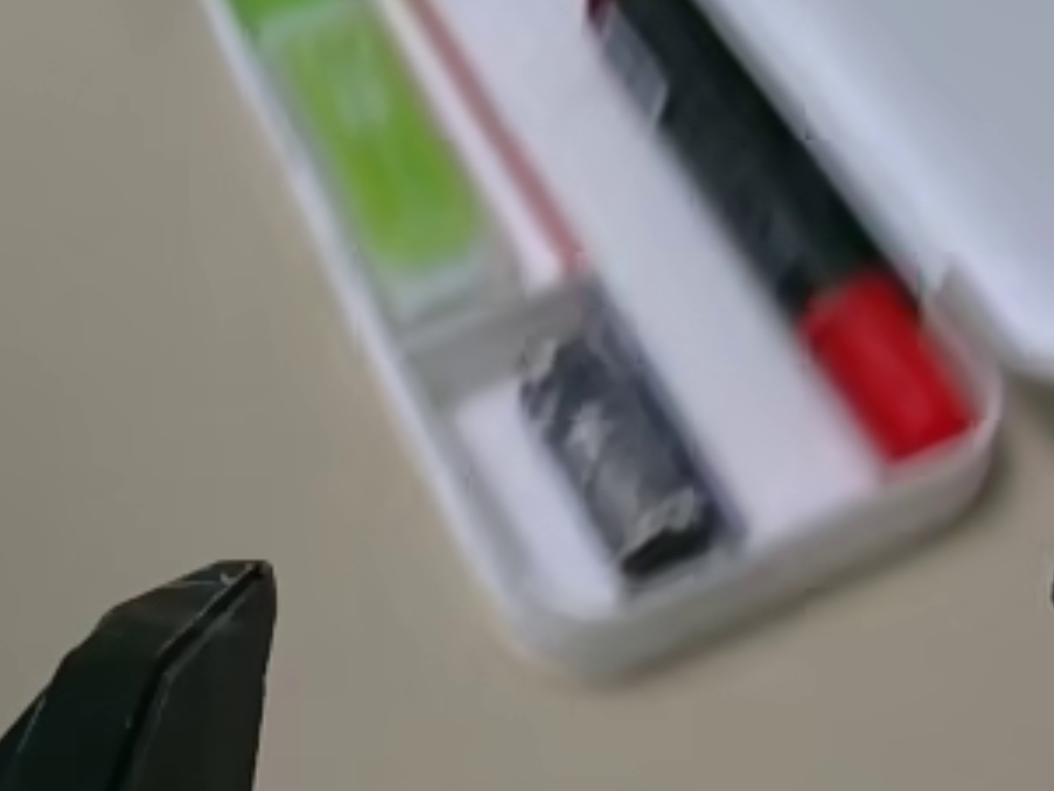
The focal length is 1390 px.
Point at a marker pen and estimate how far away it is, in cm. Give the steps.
Pixel: (758, 173)
Edges: (733, 238), (822, 176)
Size in the image = √((822 - 733)² + (238 - 176)²) = 108 px
Physical size ≈ 1.8 cm
Distance = focal length · physical size / size in the image = 1390 · 1.8 / 108 = 23.2 cm
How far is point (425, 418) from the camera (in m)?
0.227
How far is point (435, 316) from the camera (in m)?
0.239
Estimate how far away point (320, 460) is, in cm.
23.2
